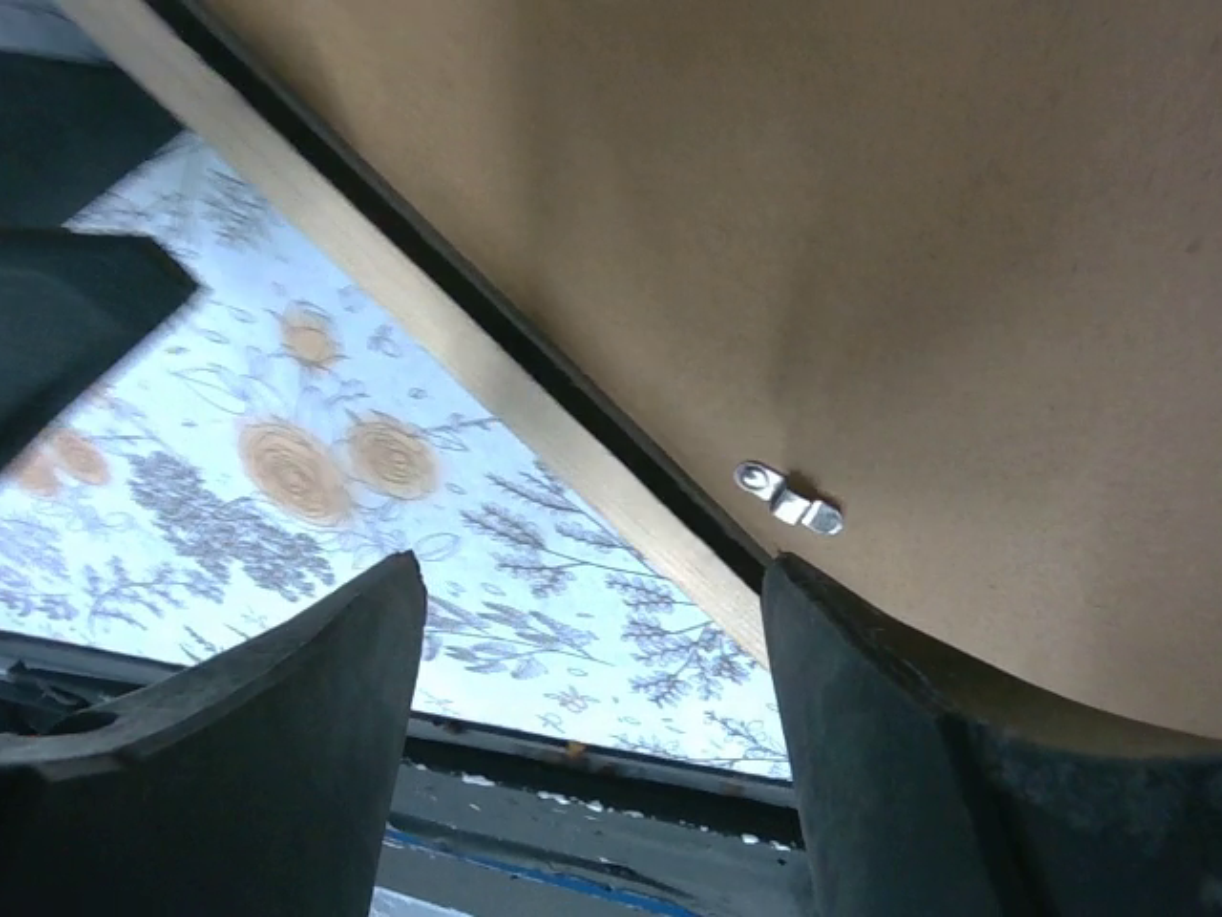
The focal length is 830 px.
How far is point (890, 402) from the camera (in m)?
0.148
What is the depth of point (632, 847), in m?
0.301
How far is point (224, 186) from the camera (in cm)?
19.0
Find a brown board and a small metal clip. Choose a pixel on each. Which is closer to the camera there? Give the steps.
Brown board: at (955, 253), depth ≈ 12.9 cm
Small metal clip: at (799, 511), depth ≈ 16.6 cm
Compare the depths: 12.9 < 16.6
Closer: brown board
